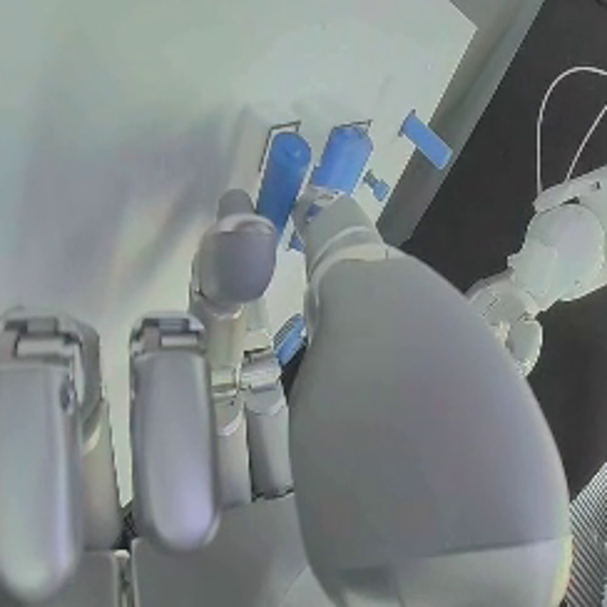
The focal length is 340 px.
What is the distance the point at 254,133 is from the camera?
0.135 meters

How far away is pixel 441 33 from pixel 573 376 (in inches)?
39.40

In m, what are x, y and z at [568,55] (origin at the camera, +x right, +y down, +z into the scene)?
(0.526, -0.392, 0.476)

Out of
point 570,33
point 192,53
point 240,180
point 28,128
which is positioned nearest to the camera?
point 28,128

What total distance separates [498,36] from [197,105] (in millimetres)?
445

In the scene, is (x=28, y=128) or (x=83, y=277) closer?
(x=28, y=128)

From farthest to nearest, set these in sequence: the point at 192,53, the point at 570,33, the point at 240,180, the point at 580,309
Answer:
the point at 580,309, the point at 570,33, the point at 240,180, the point at 192,53

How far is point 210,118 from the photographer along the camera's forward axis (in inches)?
4.43

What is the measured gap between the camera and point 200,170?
0.125 meters

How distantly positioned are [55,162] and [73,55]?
0.081 feet

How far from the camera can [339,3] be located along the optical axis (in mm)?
122

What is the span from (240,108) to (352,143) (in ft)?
0.184

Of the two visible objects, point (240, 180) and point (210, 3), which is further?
point (240, 180)

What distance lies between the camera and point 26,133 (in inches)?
2.52

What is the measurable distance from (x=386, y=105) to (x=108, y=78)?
0.625ft

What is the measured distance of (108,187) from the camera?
0.314 feet

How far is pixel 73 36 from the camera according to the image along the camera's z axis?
0.060 m

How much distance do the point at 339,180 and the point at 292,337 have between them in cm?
22.7

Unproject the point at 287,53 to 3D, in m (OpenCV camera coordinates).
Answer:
(-0.006, -0.079, 0.120)

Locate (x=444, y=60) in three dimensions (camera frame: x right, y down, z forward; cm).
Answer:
(12.2, -16.9, 25.0)

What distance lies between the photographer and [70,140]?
0.248ft

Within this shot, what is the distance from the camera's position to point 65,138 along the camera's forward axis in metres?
0.074

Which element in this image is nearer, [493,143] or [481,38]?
[481,38]
